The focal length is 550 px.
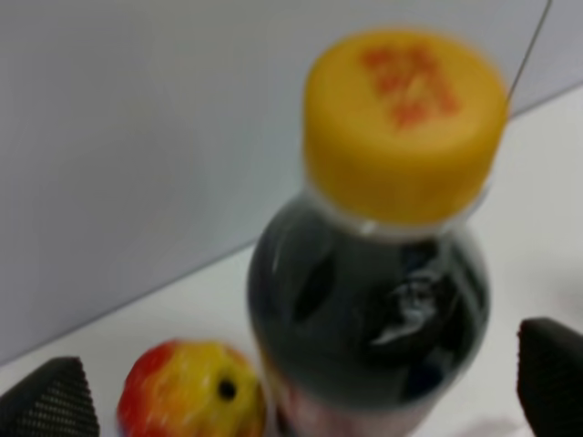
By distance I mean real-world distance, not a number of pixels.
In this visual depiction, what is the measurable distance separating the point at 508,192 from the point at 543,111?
0.254ft

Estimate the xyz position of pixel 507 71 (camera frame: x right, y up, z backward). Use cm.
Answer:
(13.9, 9.3, -36.0)

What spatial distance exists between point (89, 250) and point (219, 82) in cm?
10.8

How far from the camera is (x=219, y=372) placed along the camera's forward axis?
229 millimetres

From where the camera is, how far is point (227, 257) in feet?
1.025

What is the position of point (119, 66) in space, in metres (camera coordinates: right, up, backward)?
(-0.063, 0.055, -0.204)

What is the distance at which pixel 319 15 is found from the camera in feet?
0.772

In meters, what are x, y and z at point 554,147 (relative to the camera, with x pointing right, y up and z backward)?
(0.168, 0.043, -0.358)

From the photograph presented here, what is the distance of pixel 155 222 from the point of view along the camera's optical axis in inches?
11.24

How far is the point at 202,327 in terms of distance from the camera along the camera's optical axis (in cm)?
29.0

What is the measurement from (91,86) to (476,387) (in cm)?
21.6

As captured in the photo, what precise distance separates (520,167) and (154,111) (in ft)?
0.764

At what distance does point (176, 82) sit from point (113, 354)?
14.4 centimetres

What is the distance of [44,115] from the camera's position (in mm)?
204

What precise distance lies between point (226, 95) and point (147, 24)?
5.4 cm

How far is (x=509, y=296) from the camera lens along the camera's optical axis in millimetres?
299

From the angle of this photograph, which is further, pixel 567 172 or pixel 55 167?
pixel 567 172

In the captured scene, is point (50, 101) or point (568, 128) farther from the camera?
point (568, 128)

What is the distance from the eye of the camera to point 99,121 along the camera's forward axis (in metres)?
0.219

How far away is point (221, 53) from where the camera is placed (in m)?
0.224

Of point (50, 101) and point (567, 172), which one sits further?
point (567, 172)
